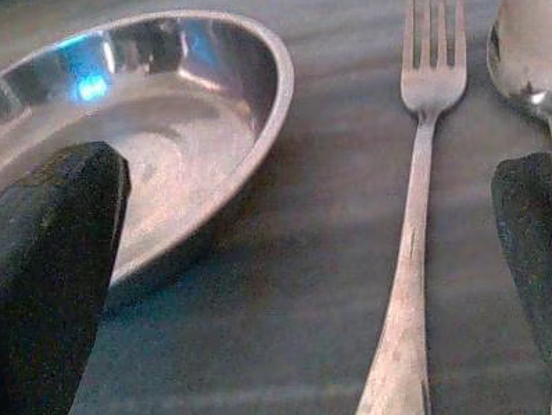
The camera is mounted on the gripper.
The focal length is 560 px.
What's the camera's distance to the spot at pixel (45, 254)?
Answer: 2.7 inches
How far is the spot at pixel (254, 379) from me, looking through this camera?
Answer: 5.1 inches
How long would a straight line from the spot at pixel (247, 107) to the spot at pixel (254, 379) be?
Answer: 3.7 inches
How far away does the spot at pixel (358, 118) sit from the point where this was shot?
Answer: 7.1 inches
